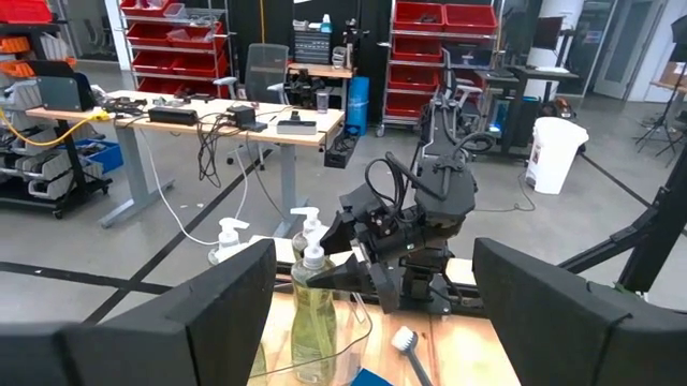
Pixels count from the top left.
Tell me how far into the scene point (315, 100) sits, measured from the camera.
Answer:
2.43m
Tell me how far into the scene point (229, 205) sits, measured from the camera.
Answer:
2.72m
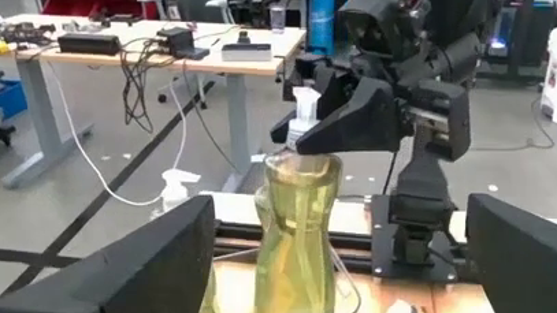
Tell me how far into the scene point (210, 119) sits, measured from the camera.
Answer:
3.19m
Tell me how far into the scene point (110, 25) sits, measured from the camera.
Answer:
2.28m
